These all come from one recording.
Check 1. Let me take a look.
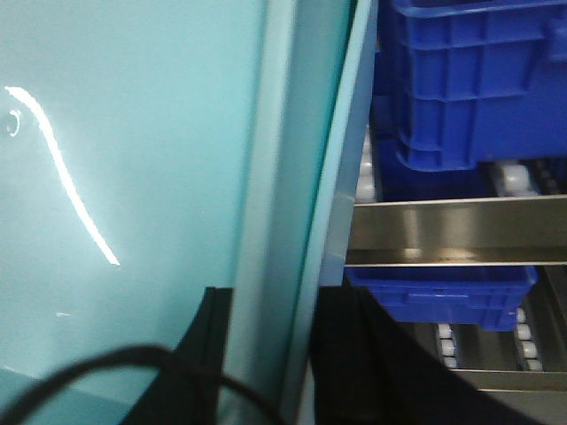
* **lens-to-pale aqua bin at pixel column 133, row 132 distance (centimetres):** 19.9
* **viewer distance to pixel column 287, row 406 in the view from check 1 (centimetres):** 9.2
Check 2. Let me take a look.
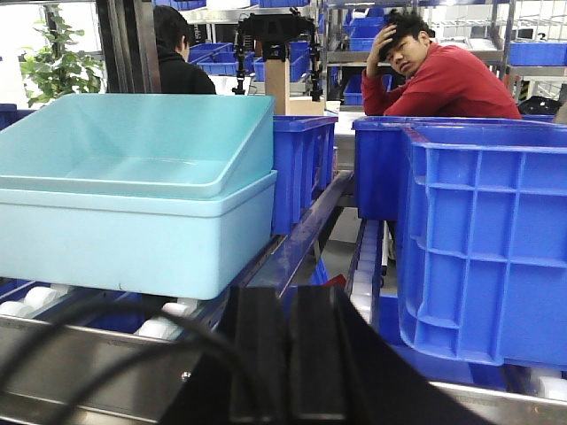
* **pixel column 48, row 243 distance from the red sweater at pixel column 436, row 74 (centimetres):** 130.1
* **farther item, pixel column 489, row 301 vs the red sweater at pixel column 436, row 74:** red sweater at pixel column 436, row 74
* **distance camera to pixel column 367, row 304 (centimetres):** 45.9
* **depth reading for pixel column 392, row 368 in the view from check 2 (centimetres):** 8.3
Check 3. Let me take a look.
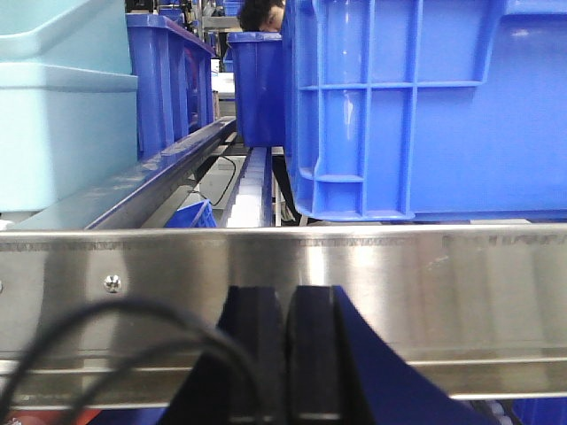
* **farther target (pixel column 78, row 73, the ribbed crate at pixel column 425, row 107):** pixel column 78, row 73
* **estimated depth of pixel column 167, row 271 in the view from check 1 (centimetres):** 18.9
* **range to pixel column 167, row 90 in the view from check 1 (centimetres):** 19.0
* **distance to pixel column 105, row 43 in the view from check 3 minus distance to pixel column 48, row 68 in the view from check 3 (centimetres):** 12.4
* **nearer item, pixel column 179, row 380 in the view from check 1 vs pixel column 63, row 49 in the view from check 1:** pixel column 179, row 380 in the view from check 1
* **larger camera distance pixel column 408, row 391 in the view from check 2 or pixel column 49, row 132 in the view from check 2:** pixel column 49, row 132 in the view from check 2
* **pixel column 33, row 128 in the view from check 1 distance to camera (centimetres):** 20.1
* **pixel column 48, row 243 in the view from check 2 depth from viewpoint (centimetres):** 43.8
